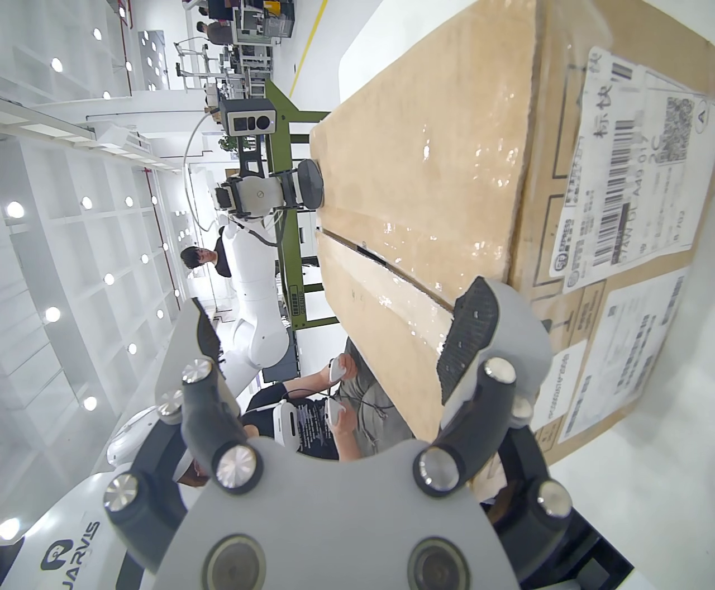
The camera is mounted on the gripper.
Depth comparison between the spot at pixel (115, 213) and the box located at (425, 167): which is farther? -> spot at pixel (115, 213)
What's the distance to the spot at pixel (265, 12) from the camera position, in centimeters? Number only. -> 304.9
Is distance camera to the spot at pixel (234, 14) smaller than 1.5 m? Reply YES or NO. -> NO
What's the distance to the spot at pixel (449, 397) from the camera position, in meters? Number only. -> 0.079
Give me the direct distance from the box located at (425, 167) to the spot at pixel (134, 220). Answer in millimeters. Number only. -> 7295
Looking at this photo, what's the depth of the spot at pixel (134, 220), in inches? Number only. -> 220.5
